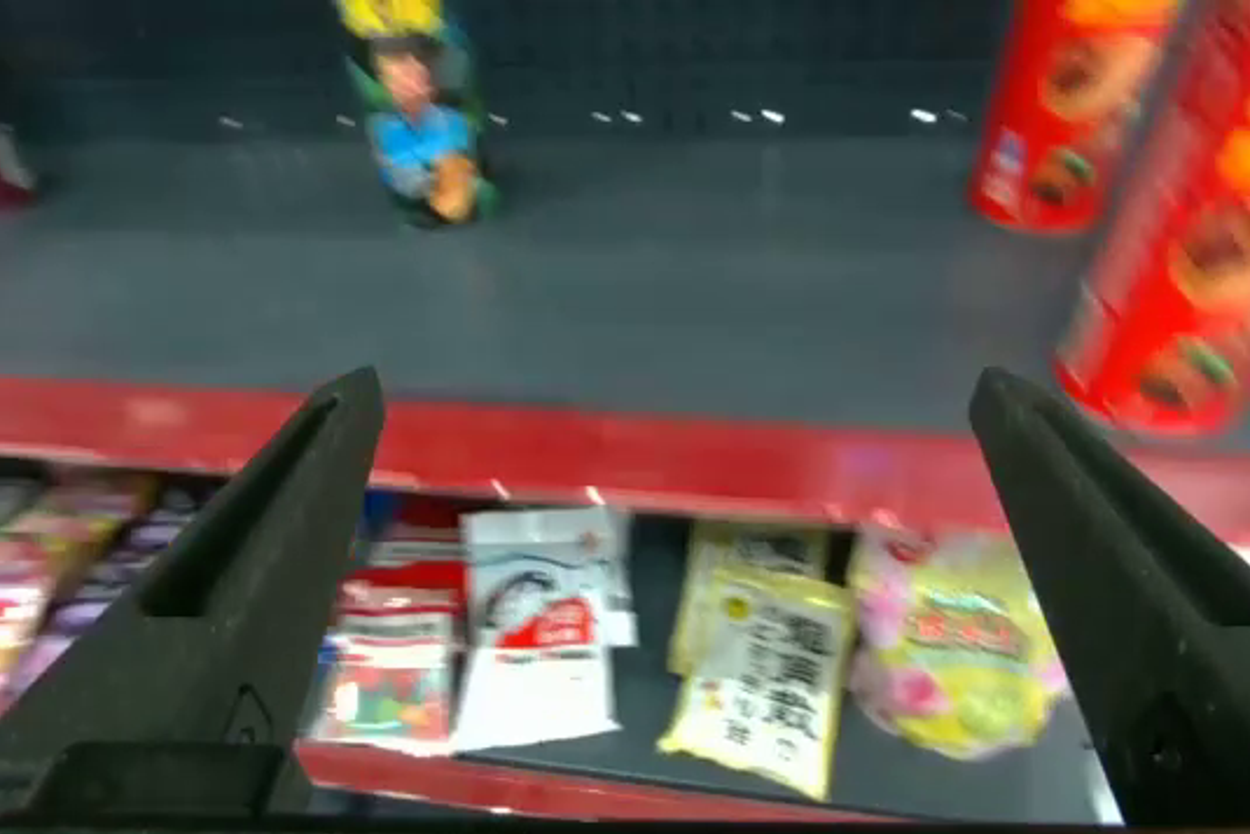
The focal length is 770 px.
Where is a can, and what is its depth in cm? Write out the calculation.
Location: (1080, 59)
Opposite edges: (998, 87), (1129, 123)
Apparent size = sqrt((1129 - 998)^2 + (123 - 87)^2) = 136 px
True size ≈ 6.3 cm
Distance = focal length * true size / apparent size = 770 * 6.3 / 136 = 35.7 cm
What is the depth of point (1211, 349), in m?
0.26
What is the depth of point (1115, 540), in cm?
8.8
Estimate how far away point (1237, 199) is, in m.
0.23
